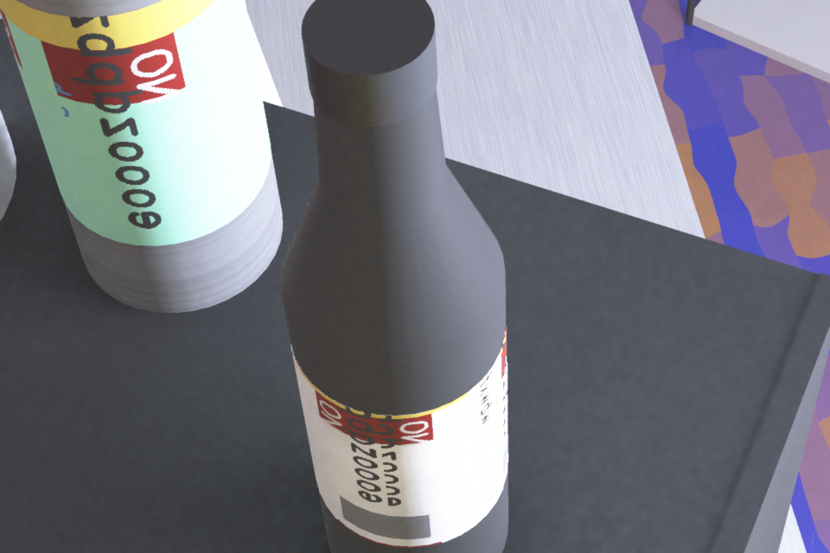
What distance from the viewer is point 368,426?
1.546 ft

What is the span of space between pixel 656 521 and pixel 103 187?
213mm

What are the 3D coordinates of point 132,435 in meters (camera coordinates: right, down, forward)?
(-0.097, 0.055, 0.601)

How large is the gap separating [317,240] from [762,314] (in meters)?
0.23

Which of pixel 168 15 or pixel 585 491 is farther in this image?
pixel 585 491

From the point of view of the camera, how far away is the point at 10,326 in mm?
631

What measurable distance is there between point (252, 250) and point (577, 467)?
0.14 m

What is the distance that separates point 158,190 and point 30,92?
0.170ft

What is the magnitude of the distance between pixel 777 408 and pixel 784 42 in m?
1.95

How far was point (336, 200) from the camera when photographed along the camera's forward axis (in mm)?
421

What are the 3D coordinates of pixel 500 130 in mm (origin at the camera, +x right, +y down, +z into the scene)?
(68, -117, 1387)

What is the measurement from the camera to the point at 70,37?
1.701 ft

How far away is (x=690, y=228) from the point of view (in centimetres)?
131.9

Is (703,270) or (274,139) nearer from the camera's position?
(703,270)

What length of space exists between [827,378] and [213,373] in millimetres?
1640

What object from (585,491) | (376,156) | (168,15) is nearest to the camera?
(376,156)

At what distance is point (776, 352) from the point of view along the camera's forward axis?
0.61 m

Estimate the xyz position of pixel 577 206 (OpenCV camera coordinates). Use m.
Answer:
(0.061, -0.026, 0.651)

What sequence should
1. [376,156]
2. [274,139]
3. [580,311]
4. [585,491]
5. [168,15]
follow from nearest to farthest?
[376,156], [168,15], [585,491], [580,311], [274,139]

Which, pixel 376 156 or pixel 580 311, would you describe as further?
pixel 580 311

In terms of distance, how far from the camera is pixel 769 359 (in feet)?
1.99

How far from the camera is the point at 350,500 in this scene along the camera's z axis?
51.2 centimetres

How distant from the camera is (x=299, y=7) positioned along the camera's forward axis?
148.0cm
